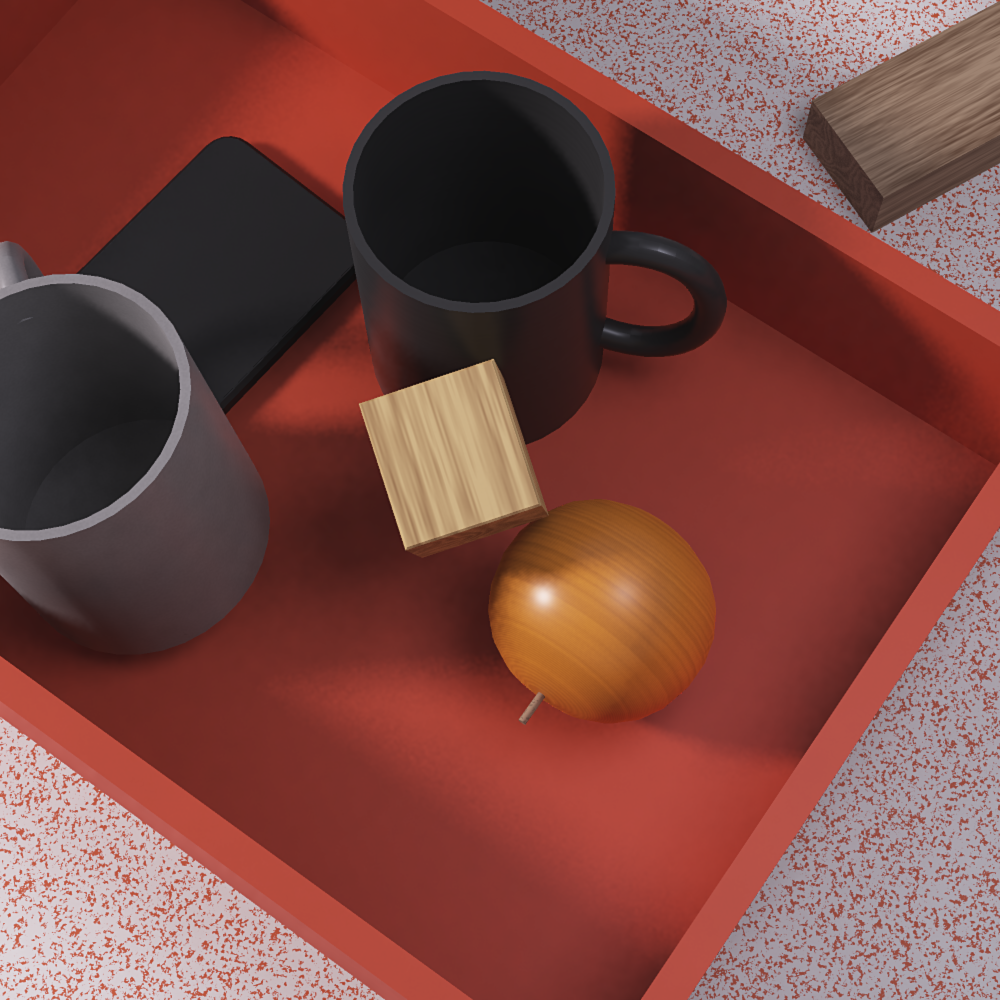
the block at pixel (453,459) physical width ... 4.0 centimeters.
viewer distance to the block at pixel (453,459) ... 55.4 centimeters.
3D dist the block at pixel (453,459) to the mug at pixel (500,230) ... 14.0 centimeters.
